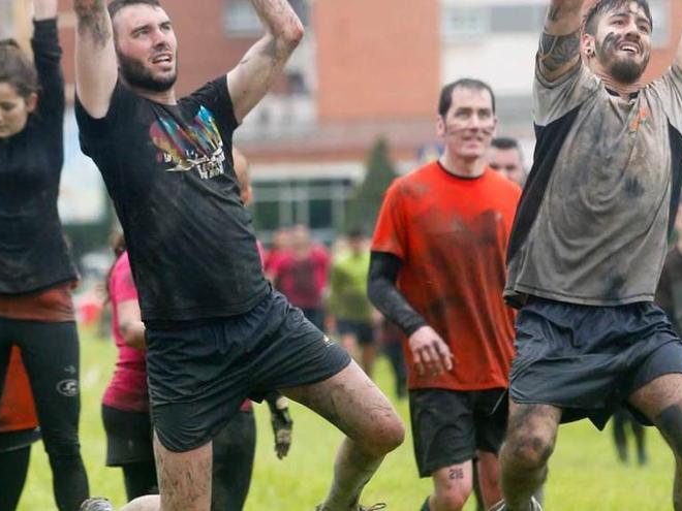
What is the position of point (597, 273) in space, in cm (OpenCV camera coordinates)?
(105, 7, 1408)

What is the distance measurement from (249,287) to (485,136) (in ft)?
13.1

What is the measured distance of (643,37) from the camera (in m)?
14.5

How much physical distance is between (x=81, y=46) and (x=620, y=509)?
880 centimetres

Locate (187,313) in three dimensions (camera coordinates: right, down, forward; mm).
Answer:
(-600, 226, 13534)

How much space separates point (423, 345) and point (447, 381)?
0.73 metres

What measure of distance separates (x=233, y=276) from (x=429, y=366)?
3.29 m

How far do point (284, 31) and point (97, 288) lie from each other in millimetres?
5421

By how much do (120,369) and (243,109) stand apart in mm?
2885

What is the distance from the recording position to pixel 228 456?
15987 millimetres

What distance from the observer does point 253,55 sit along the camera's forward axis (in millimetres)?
14033

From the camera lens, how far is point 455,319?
56.9 feet

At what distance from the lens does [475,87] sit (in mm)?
17732

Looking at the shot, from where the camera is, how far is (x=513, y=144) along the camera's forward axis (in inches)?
836

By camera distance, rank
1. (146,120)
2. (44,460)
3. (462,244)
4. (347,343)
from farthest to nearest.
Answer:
(347,343) > (44,460) > (462,244) > (146,120)

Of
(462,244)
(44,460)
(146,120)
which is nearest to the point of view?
(146,120)

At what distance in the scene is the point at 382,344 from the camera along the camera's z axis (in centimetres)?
5653

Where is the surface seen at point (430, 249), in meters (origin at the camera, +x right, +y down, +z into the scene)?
(0.45, -0.03, 17.36)

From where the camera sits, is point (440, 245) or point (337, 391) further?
point (440, 245)

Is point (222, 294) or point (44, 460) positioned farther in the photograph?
point (44, 460)

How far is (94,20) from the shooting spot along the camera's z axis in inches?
520

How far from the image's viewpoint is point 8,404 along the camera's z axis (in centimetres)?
1752

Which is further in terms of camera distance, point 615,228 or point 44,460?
point 44,460
